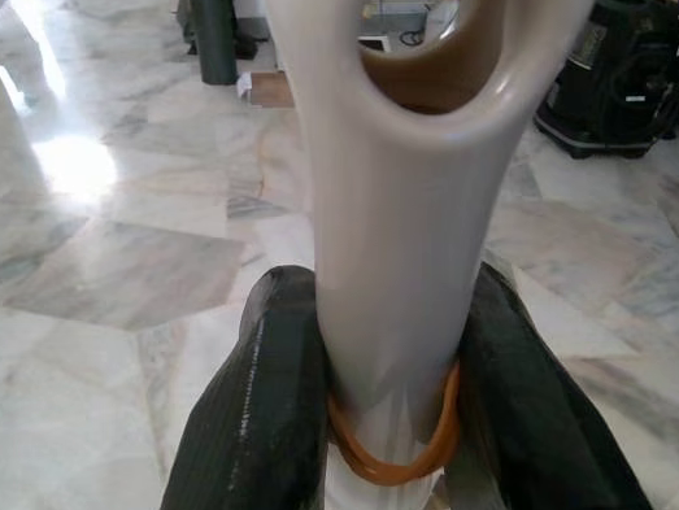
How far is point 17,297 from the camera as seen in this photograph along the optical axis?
1096 mm

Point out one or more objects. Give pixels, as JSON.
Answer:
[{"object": "handle", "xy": [421, 206]}]

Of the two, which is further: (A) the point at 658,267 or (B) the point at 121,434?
(A) the point at 658,267

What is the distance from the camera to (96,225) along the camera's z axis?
126.5 cm

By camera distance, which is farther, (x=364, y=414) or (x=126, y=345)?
(x=126, y=345)

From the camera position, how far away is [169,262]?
1.183 meters

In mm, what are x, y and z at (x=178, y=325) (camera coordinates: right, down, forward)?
(-322, 140, 1060)

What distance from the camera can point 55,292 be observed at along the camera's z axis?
43.63 inches

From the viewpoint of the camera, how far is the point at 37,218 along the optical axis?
1.278 m

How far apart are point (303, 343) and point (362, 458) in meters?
0.023

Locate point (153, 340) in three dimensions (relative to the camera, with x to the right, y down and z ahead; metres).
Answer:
(-0.362, 0.167, 1.032)

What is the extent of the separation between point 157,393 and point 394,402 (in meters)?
0.966

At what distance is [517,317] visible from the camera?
0.243ft

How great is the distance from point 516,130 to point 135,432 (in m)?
0.964

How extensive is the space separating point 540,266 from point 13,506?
1.106 metres

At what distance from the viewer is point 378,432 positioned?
0.076 meters

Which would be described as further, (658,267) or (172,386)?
(658,267)

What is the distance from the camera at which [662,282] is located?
1198 millimetres
